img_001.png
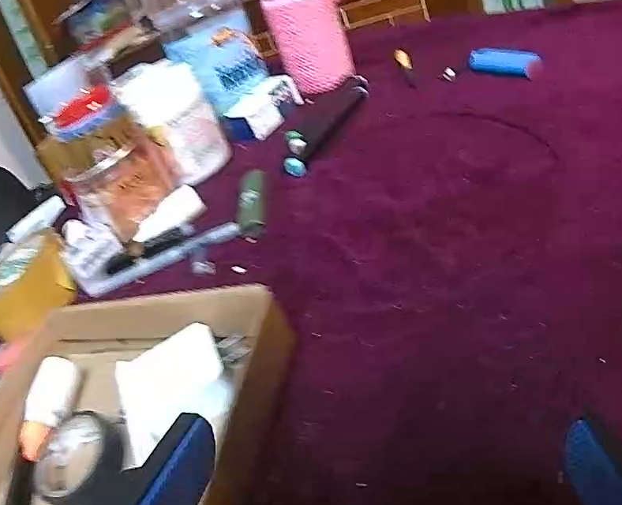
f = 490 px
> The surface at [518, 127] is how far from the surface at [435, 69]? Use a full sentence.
A string stretched from the surface at [435, 69] to the surface at [518, 127] would measure 17.8 centimeters.
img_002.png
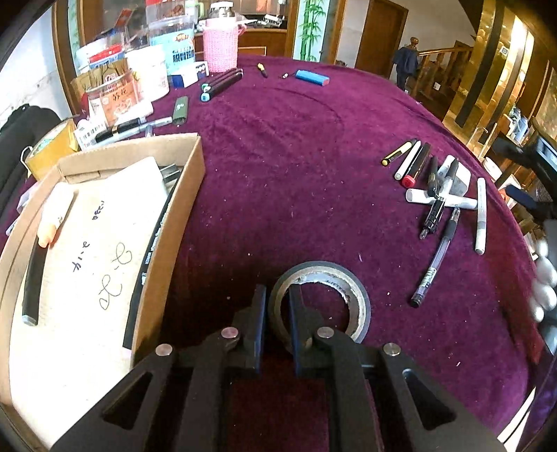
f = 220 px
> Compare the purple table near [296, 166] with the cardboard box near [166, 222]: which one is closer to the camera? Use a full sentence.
Of the purple table near [296, 166] and the cardboard box near [166, 222], nearest the camera position is the cardboard box.
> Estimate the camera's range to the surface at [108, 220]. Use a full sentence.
The surface at [108, 220] lies at roughly 13.4 centimeters from the camera.
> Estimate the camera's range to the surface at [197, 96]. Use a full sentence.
In camera coordinates, the surface at [197, 96] has a depth of 29.7 centimeters.
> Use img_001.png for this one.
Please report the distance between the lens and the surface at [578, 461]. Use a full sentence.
As far as I can tell, the surface at [578, 461] is 8.9 centimeters from the camera.
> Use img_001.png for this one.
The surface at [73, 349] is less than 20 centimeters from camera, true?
Nope
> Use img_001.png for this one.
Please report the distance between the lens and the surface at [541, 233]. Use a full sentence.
Seen from the camera, the surface at [541, 233] lies at a depth of 25.1 centimeters.
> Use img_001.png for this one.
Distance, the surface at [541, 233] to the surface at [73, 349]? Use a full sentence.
The actual distance between the surface at [541, 233] and the surface at [73, 349] is close to 32.1 centimeters.
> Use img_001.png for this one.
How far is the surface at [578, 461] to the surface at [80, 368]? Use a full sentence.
As the crow flies, the surface at [578, 461] to the surface at [80, 368] is 30.9 centimeters.
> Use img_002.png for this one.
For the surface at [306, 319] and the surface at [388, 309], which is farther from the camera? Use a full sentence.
Of the surface at [306, 319] and the surface at [388, 309], the more remote from the camera is the surface at [388, 309].
